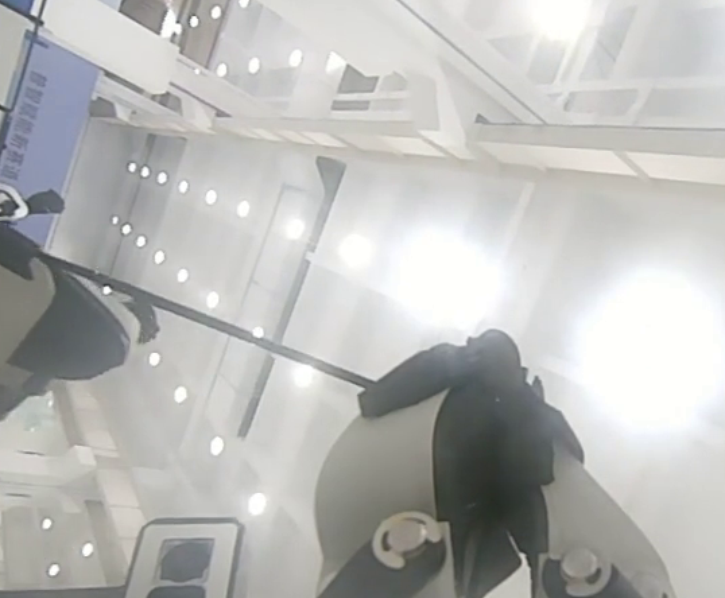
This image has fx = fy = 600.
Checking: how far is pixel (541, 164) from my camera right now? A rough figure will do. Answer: about 26 ft
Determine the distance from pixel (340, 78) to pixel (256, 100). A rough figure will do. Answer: about 4 ft
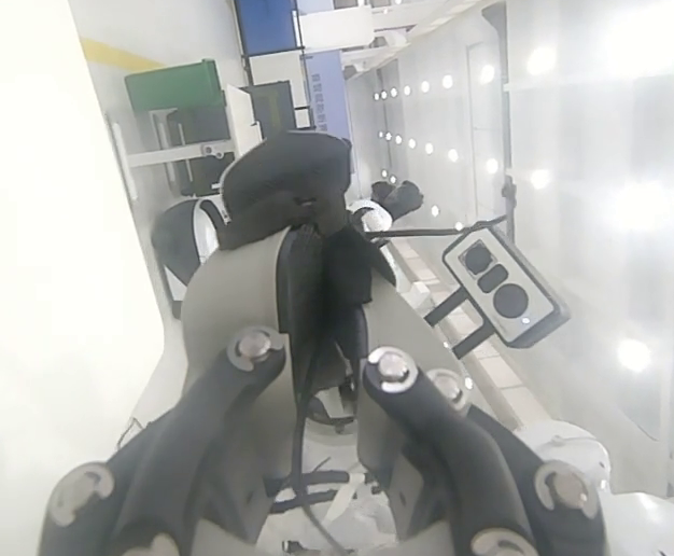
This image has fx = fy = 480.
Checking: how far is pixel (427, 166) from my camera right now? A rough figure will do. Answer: about 28 ft
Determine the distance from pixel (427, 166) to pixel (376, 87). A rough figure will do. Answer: about 5 ft
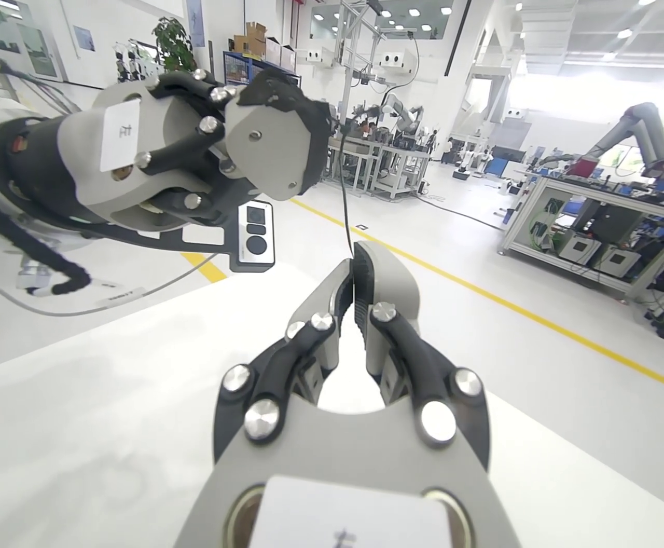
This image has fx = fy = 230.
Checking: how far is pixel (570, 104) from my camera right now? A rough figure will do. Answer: about 17 ft
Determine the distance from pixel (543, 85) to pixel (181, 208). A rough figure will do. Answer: about 26 ft
